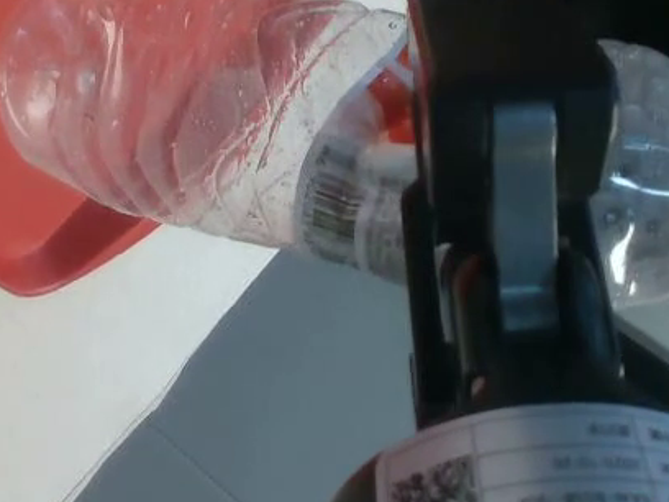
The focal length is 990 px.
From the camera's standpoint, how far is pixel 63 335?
56.2cm

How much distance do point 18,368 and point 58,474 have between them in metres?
0.147

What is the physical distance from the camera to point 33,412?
0.586 metres

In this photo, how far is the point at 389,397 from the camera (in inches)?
50.83

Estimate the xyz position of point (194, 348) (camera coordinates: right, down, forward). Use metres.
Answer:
(-0.101, 0.070, 0.715)

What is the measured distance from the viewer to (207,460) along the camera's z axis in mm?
1311

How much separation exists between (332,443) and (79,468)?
63.6 cm

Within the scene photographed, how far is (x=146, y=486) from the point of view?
131.5 cm

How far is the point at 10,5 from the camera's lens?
385 millimetres

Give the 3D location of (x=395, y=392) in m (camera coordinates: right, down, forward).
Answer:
(0.080, 0.185, 1.291)

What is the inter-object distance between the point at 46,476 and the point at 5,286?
230 mm

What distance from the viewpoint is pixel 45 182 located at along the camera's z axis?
18.24 inches

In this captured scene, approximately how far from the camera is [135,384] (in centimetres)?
67.4

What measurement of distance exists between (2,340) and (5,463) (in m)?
0.116

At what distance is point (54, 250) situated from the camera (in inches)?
19.29

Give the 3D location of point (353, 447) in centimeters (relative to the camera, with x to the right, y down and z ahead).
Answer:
(2.4, 25.3, 128.1)
